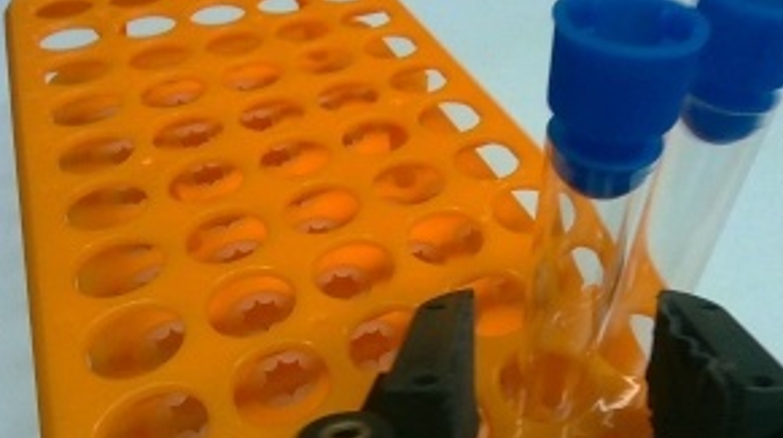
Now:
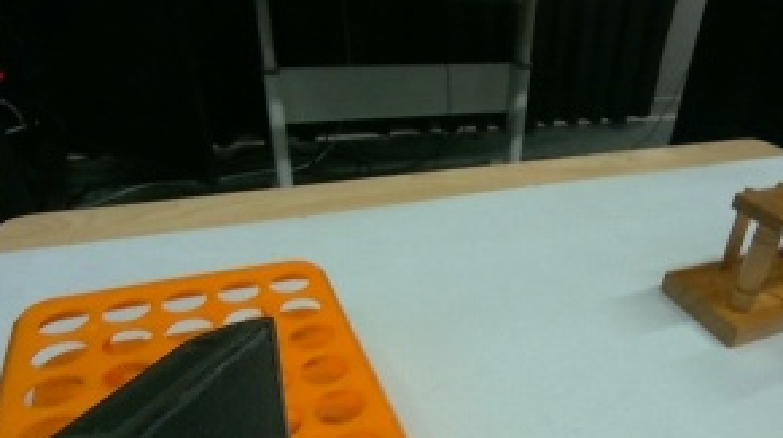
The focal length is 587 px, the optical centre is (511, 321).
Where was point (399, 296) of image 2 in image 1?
[441, 20]
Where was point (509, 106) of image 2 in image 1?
out of view
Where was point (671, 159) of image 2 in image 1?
out of view
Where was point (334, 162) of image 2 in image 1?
out of view
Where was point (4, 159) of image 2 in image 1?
out of view
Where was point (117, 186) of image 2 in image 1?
out of view
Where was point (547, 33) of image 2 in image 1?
out of view
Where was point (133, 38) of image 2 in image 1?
out of view
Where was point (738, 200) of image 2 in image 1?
out of view
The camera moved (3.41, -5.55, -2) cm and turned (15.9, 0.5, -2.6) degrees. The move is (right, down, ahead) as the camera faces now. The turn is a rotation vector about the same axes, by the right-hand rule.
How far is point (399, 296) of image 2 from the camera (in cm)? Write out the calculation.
Same point in image 1: (441, 20)
Lens distortion: small
Without the rotation = (441, 20) rotated by (-15.9, -0.5, 2.6) degrees = (452, 201)
Disparity in y = 201 - 296 = -95 px
Pixels from centre = 201 - 321 = -120 px
Depth = (focal length × move down - pixels from centre × move ahead) / disparity = (587 × (-5.55) - (-120) × (-2)) / (-95) = (-3257.85 - 240) / (-95) = -3497.85 / (-95) = 36.8 cm
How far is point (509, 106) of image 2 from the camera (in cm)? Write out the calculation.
Same point in image 1: out of view, so can't triangulate
Depth by eye ≈ 189.8 cm
